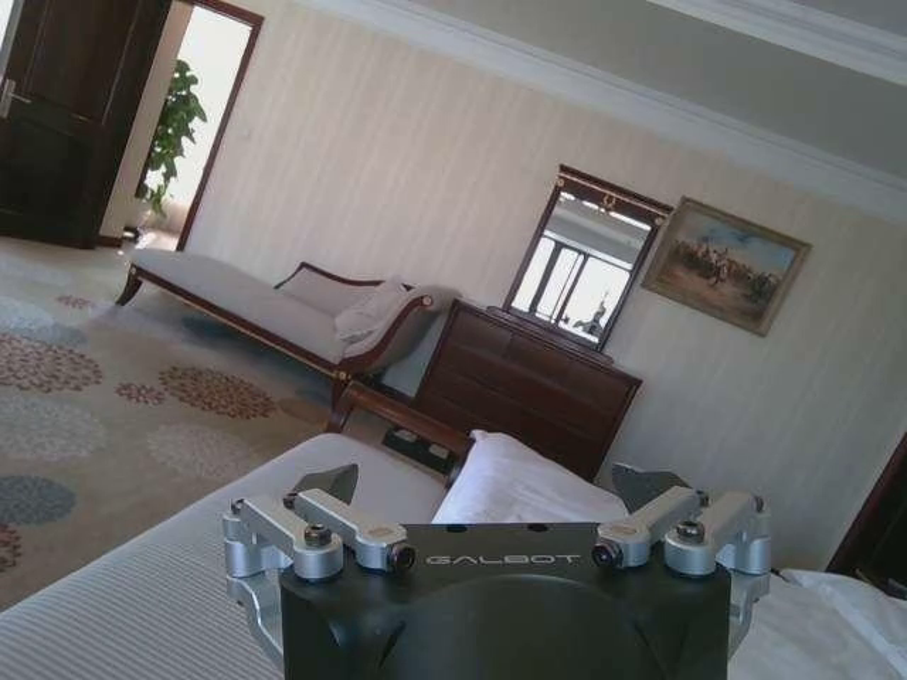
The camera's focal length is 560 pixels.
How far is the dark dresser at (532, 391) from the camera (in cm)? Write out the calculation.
Real size ≈ 113.2 cm
Edges: (435, 351), (616, 427)
Size in the image = √((616 − 435)² + (427 − 351)²) = 196 px
Distance = focal length × real size / size in the image = 560 × 113.2 / 196 = 323.4 cm
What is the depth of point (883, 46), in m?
2.308
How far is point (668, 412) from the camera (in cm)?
356.7
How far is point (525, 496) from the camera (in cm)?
140.6
